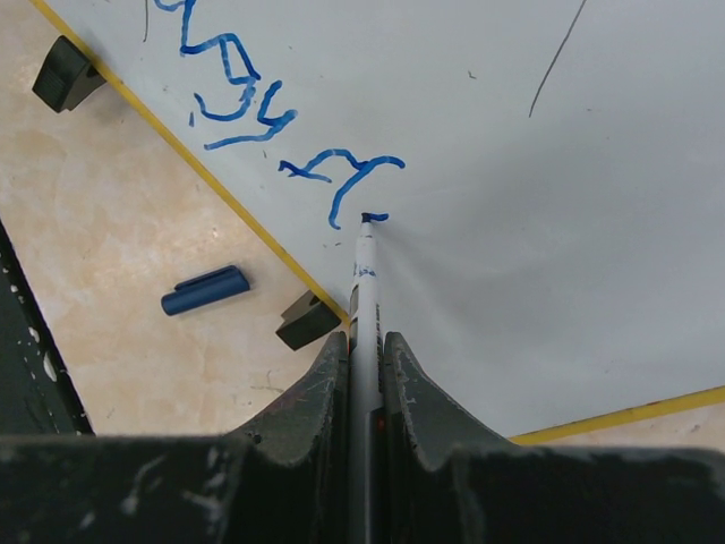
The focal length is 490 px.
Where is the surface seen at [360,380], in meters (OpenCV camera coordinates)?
(0.000, 0.022, 0.101)

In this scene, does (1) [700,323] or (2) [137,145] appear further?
(2) [137,145]

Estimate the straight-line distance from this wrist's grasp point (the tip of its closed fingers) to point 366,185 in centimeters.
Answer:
5.9

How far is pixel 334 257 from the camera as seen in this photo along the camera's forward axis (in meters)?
0.206

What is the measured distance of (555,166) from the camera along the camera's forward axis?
0.449 ft

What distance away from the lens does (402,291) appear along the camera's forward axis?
0.197 metres

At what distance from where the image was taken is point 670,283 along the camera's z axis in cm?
13.9

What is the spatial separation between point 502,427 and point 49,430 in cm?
22.2

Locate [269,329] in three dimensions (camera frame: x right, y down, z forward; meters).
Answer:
(-0.047, 0.029, 0.251)

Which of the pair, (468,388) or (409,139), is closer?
(409,139)

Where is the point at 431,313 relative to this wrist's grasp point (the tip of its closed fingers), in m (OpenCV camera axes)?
(0.025, -0.005, 0.047)

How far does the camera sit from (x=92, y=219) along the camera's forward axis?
0.243 m

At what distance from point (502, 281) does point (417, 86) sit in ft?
0.233

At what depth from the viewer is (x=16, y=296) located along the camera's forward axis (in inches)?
9.61

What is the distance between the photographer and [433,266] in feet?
0.595

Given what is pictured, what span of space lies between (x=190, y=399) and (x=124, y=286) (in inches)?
2.58

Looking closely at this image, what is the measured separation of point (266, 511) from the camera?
0.035 m

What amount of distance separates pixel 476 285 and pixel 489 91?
0.069 meters

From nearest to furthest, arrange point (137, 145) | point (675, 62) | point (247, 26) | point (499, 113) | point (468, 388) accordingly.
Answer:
1. point (675, 62)
2. point (499, 113)
3. point (247, 26)
4. point (468, 388)
5. point (137, 145)

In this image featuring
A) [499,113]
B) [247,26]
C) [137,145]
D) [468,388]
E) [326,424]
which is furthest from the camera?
[137,145]

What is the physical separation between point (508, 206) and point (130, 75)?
161 mm

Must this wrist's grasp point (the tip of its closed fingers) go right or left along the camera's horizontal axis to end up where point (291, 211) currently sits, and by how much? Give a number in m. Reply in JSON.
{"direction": "left", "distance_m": 0.032}

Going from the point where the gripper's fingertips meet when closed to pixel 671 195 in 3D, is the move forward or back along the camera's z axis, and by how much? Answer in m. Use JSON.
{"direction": "back", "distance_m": 0.023}

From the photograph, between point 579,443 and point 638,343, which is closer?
point 638,343

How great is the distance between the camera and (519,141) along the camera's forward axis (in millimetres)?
138

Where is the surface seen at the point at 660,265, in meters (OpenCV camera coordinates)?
(0.086, -0.002, 0.137)
